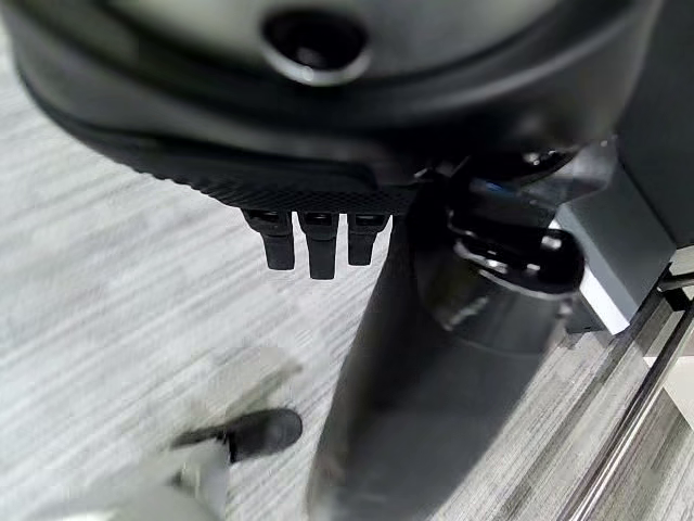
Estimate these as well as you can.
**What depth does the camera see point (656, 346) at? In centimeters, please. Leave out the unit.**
83.4

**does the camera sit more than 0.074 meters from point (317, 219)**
yes

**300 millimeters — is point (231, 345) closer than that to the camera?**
no

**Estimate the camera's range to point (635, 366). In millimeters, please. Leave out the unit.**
806

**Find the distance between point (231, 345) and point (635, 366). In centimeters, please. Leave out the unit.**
93.6

